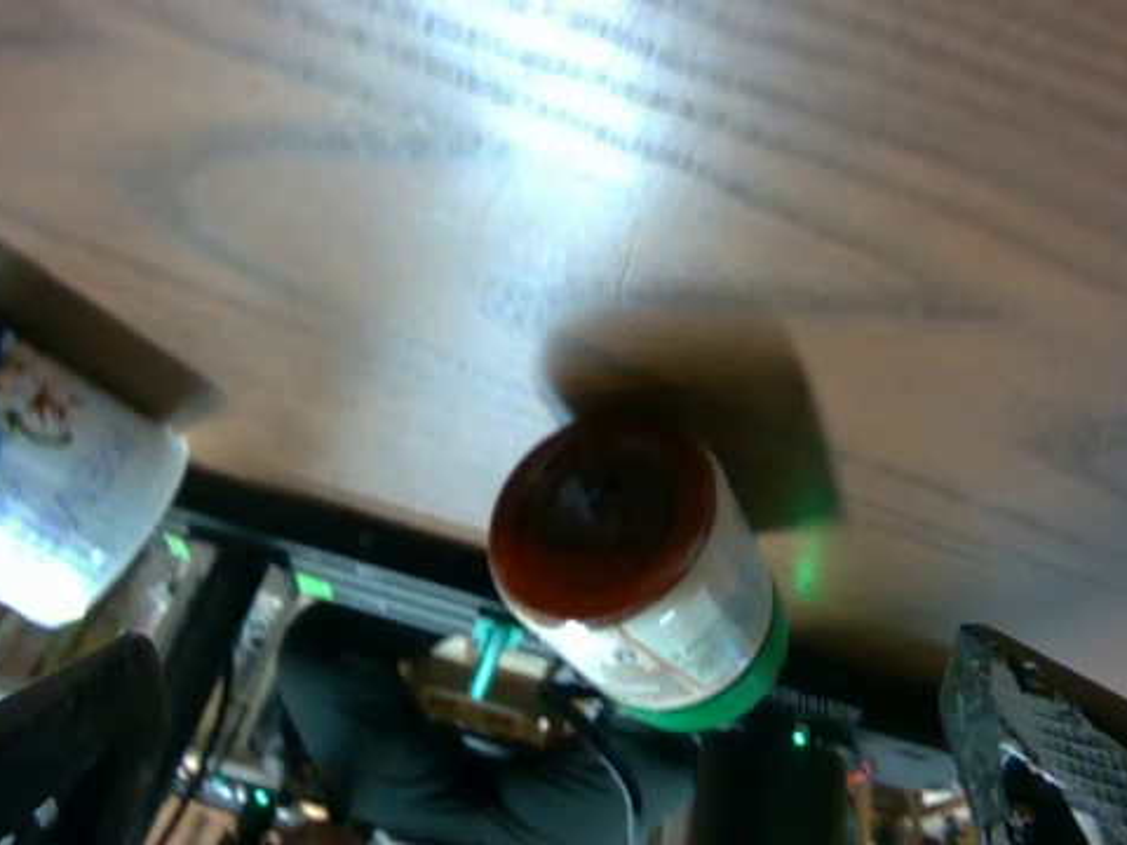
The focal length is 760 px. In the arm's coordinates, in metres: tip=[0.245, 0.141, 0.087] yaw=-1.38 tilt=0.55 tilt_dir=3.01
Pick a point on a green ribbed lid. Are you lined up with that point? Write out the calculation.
Green ribbed lid: at (717, 712)
Where the gripper would land: (638, 192)
Offset right in the image ≈ 0.042 m
Offset up in the image ≈ -0.120 m
Image right, in the arm's axes = (cos(yaw), sin(yaw)) = (cos(-1.38), sin(-1.38)) = (0.190, -0.982)
Image up, in the arm's axes = (-sin(yaw), cos(yaw)) = (0.982, 0.190)
Move = offset right × image right + offset up × image up = 0.042 × (0.190, -0.982) + (-0.120) × (0.982, 0.190) = (-0.110, -0.064) m
Goal = tip + move = (0.245, 0.141) + (-0.110, -0.064) = (0.135, 0.077) m
Length of the move = √((-0.110)² + (-0.064)²) = 0.127 m
Lined up (within 0.02 m)? 0.127 ≥ 0.02, so no
